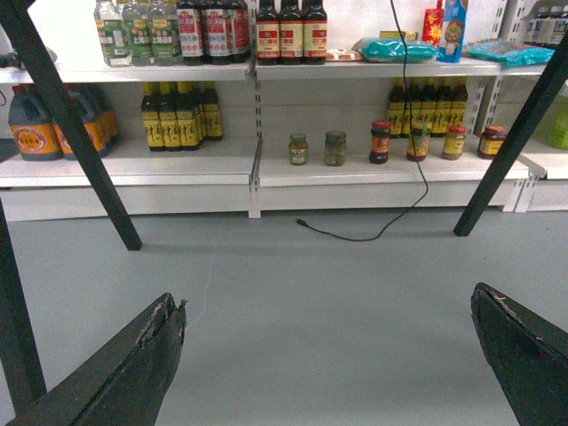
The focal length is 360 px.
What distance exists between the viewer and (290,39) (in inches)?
41.12

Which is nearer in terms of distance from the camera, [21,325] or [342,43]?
[21,325]

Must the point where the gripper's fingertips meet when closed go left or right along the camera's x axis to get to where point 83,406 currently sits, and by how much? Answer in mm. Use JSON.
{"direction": "left", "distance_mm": 45}

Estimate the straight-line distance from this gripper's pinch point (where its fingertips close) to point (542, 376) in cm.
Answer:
5.3

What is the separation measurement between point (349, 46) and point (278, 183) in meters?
0.62

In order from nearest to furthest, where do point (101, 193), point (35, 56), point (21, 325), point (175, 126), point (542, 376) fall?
point (542, 376) < point (21, 325) < point (35, 56) < point (101, 193) < point (175, 126)

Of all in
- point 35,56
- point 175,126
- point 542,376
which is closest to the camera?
point 542,376

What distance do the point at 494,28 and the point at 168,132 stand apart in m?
1.28

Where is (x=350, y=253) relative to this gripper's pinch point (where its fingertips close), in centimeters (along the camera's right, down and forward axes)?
(17.7, 8.1, 98.8)

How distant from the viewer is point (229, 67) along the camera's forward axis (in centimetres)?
108.4

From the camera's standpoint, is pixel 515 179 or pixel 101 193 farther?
pixel 515 179

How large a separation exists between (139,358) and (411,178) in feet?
3.96

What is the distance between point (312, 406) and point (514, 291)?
0.63 meters

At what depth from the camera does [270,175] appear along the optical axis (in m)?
1.19

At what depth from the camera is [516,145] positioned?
901 millimetres

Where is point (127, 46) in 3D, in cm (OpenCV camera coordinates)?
(-48.1, -51.6, 106.6)

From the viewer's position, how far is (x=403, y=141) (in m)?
1.44

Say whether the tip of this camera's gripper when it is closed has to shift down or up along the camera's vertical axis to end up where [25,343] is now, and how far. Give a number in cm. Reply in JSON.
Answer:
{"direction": "down", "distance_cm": 17.9}

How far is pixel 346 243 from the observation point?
113.1cm

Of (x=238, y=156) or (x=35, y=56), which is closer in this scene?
(x=35, y=56)

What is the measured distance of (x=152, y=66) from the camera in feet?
3.60

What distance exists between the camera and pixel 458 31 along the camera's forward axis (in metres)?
1.05

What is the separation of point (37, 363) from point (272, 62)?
37.38 inches

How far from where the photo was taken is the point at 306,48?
1063mm

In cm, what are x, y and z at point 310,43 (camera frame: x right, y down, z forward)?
(6.3, -51.9, 104.9)

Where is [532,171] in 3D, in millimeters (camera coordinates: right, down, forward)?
(830, -162, 1208)

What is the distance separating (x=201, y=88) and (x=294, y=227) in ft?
2.16
